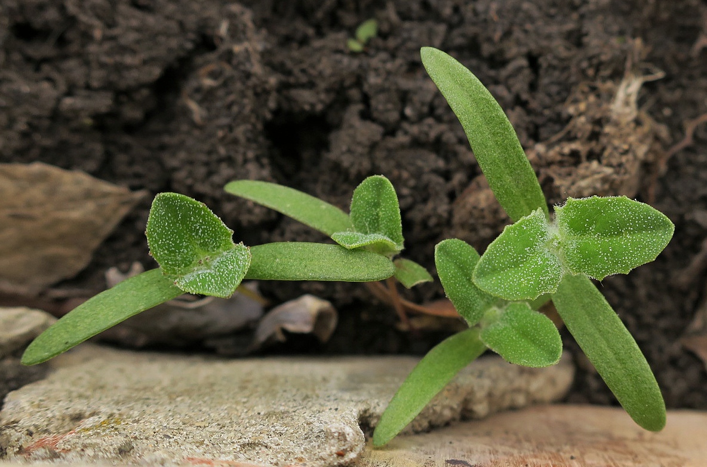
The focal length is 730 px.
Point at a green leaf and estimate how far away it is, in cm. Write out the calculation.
Location: (488, 134)
Endpoints: (427, 46), (546, 214)
Apparent size = sqrt((546 - 427)^2 + (214 - 46)^2) = 206 px
Actual size: about 2.4 cm
Depth = focal length * actual size / apparent size = 730 * 2.4 / 206 = 8.5 cm
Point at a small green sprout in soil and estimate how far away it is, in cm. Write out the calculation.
Location: (534, 271)
Endpoints: (444, 53), (642, 427)
Apparent size = sqrt((642 - 444)^2 + (427 - 53)^2) = 423 px
Actual size: about 4.8 cm
Depth = focal length * actual size / apparent size = 730 * 4.8 / 423 = 8.3 cm
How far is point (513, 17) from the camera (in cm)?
10.6
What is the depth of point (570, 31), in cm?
10.5
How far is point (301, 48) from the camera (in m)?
0.11
